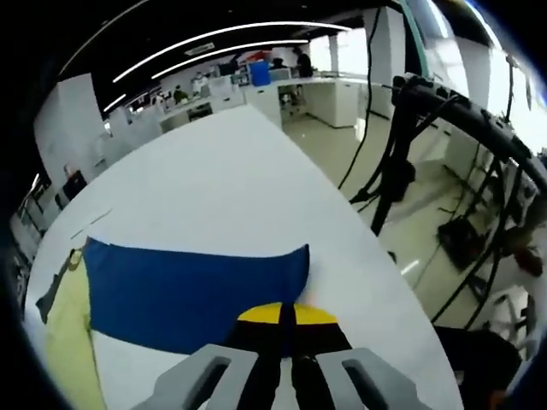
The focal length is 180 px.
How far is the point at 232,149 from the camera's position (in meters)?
0.34

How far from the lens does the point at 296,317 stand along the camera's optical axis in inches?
3.46

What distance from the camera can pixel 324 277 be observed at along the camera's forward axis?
0.451 ft

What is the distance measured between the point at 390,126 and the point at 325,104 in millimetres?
1206

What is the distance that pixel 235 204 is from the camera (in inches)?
8.42

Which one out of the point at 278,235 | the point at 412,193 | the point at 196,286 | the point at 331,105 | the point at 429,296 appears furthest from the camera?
the point at 331,105

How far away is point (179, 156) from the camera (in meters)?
0.38

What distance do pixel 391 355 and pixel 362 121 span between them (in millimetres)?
3315

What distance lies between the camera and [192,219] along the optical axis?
20.7 centimetres

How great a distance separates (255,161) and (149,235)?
198mm

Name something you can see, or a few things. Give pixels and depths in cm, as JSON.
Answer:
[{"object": "blue sleeve", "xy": [188, 282], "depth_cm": 14.0}]

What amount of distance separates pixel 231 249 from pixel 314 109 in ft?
10.20

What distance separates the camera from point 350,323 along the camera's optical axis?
108mm

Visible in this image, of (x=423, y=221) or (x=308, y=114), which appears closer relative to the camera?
(x=423, y=221)

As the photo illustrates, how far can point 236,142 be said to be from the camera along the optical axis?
364mm

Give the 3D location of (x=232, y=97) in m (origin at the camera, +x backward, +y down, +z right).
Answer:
(-1.650, -1.384, -0.586)

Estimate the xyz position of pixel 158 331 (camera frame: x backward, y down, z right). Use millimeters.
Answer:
(-106, 97, -108)

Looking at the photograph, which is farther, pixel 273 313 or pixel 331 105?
pixel 331 105
